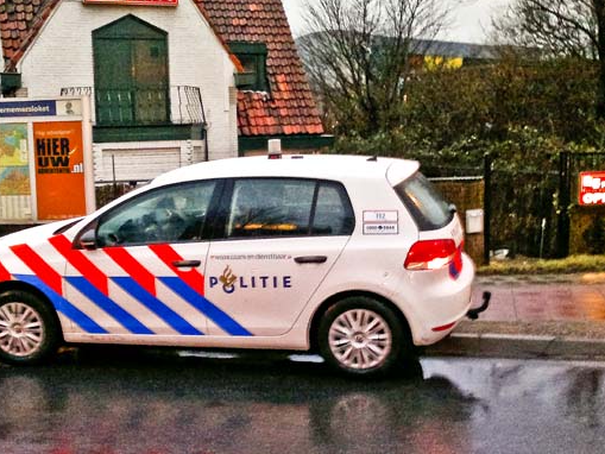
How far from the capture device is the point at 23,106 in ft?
41.8

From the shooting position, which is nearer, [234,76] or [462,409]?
[462,409]

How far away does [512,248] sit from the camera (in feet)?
46.8

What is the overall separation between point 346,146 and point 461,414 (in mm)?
18576

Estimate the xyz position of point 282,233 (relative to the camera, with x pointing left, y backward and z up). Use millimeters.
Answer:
(148, -7565, -48)

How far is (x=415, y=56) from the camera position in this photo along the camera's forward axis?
33.6m

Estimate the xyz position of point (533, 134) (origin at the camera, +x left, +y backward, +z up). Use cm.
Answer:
(-438, -1982, 175)

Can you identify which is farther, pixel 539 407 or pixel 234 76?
pixel 234 76

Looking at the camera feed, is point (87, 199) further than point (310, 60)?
No

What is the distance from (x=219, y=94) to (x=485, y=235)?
13.5 m

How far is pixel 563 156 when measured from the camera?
1332cm

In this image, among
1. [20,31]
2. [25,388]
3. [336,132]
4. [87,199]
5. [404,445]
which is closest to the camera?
[404,445]

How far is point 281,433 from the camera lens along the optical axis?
6.21 meters

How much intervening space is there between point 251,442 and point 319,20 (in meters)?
30.5

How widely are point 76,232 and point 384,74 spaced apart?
85.5 feet

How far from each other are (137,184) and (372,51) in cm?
1979

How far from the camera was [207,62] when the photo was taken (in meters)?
24.9

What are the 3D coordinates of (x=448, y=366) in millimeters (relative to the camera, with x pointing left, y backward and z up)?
(-1109, -7901, -1061)

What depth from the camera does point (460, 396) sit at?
23.1ft

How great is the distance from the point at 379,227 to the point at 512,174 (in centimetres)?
728

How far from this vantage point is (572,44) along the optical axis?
24642 mm

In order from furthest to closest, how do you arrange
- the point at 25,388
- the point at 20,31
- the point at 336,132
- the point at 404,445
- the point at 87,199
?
the point at 336,132 > the point at 20,31 > the point at 87,199 > the point at 25,388 > the point at 404,445

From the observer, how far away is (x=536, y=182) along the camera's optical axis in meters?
14.1
